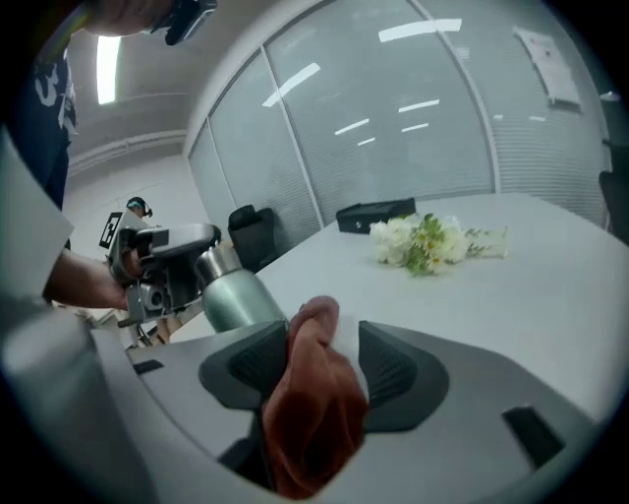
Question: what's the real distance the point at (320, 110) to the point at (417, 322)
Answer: 1.11 m

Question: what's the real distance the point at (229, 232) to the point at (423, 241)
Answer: 1.52 m

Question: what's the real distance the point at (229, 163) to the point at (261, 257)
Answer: 1.11 m

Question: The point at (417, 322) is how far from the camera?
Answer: 0.14 m

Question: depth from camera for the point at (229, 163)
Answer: 1.34 m

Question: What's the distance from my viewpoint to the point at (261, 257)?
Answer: 1.25 m

